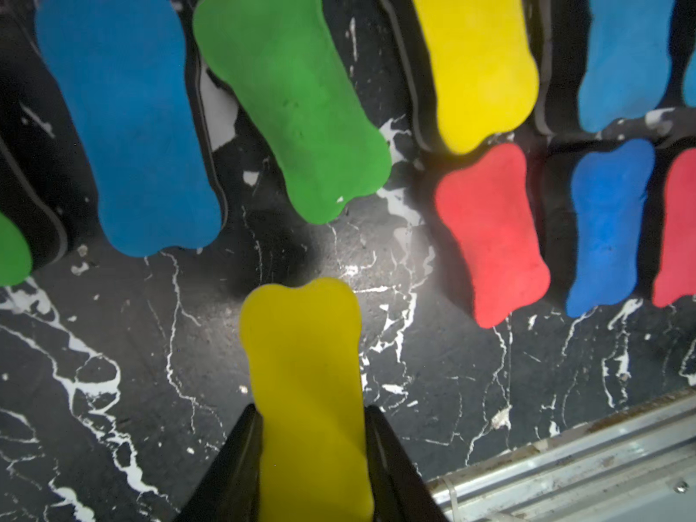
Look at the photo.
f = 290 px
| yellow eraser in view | yes |
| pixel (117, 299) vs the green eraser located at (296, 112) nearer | green eraser located at (296, 112) |
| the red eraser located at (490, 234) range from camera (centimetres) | 12.2 |
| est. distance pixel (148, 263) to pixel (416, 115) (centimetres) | 11.8 |
